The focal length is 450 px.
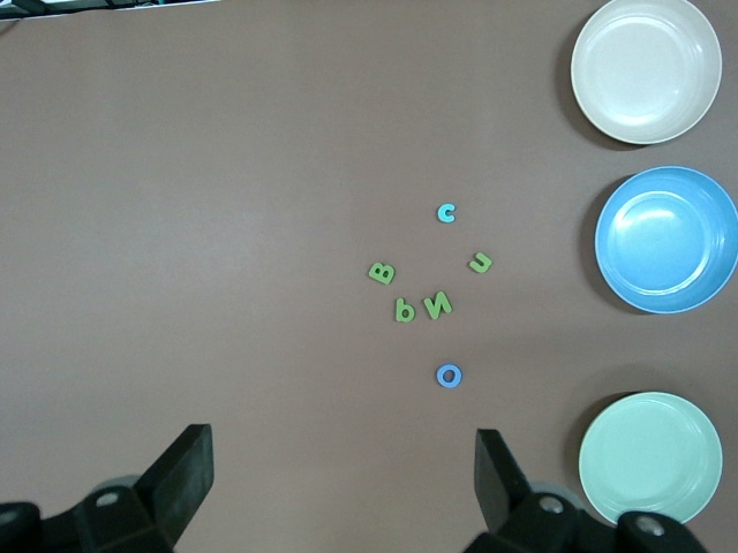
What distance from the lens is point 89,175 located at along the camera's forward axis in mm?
614

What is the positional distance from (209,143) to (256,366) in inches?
12.49

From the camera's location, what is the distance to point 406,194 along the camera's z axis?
2.028 ft

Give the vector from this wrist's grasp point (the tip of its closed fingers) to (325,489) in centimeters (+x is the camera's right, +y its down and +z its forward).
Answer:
(-5.7, 23.5, 47.2)

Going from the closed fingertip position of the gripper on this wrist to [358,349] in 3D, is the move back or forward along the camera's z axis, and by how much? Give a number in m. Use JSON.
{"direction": "forward", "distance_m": 0.463}

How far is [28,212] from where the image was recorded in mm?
616

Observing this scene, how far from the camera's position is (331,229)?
620 mm

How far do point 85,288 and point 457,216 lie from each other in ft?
1.734

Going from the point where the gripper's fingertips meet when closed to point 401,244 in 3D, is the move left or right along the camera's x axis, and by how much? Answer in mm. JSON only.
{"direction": "right", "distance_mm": 51}

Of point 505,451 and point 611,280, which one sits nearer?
point 505,451

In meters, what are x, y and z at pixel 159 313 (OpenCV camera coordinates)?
(-0.298, 0.045, 0.624)

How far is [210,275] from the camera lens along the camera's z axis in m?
0.622

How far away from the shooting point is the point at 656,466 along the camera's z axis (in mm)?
630

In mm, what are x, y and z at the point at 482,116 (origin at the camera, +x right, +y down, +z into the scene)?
(152, -227, 614)

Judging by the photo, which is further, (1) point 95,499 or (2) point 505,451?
(2) point 505,451

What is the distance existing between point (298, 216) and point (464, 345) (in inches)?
11.55

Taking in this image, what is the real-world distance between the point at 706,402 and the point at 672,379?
0.060 meters

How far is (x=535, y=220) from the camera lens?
621mm

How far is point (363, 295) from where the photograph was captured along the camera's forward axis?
0.624 metres

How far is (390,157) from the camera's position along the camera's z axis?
2.020ft

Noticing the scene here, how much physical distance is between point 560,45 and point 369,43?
26.3 centimetres

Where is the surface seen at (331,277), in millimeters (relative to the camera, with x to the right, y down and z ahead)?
(-57, -6, 623)

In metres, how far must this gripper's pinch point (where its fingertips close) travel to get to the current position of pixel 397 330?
0.465

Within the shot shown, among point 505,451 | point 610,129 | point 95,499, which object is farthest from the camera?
point 610,129

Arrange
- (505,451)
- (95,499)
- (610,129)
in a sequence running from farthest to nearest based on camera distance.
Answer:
(610,129)
(505,451)
(95,499)

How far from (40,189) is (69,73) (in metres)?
0.165

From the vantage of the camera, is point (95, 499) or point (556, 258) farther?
point (556, 258)
